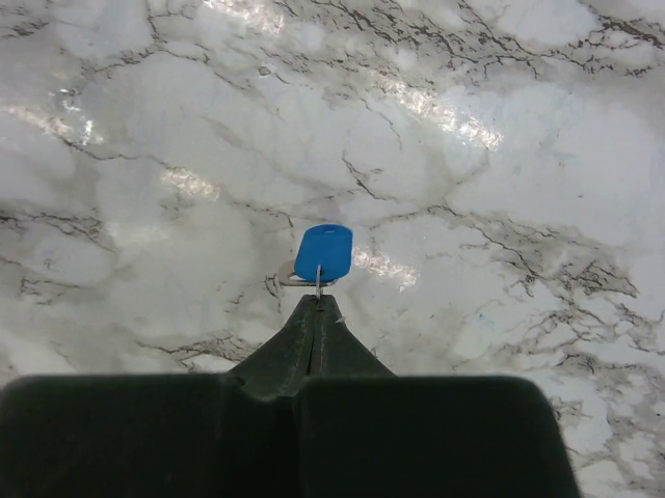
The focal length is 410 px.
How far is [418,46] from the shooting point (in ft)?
0.57

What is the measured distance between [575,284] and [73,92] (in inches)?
10.37

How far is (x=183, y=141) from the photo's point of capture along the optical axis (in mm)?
181

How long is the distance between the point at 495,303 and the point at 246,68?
173 mm

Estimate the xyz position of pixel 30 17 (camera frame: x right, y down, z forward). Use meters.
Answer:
(-0.120, -0.093, 0.160)

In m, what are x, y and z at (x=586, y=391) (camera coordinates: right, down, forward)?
(0.158, 0.088, 0.253)

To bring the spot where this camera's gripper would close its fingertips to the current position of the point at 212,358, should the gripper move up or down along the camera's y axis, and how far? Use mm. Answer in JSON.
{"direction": "down", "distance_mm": 39}

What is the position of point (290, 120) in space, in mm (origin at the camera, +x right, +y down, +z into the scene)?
(-20, -58, 181)

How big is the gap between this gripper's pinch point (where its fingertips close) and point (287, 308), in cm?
7.0

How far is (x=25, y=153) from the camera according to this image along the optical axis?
0.18 meters

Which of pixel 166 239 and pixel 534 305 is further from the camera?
pixel 534 305

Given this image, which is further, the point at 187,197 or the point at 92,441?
the point at 187,197

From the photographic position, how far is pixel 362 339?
22.6cm

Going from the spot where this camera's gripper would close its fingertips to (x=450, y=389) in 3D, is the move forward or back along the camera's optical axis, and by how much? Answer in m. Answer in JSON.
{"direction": "back", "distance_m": 0.116}

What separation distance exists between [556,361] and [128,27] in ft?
0.91

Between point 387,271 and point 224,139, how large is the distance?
0.334 feet

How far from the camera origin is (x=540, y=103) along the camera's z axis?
18.7cm

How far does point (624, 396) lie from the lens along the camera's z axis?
10.12 inches

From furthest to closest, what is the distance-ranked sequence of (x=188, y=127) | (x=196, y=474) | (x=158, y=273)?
(x=158, y=273)
(x=188, y=127)
(x=196, y=474)

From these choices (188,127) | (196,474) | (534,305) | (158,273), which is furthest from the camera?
(534,305)

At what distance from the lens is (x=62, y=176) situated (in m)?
0.18

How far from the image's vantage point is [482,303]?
224 millimetres

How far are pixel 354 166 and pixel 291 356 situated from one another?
4.75 inches

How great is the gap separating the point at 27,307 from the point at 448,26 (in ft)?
0.79

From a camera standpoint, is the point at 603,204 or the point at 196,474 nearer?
the point at 196,474

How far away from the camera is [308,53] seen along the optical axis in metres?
0.17

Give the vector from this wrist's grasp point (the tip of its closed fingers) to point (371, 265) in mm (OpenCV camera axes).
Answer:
(25, -13, 61)
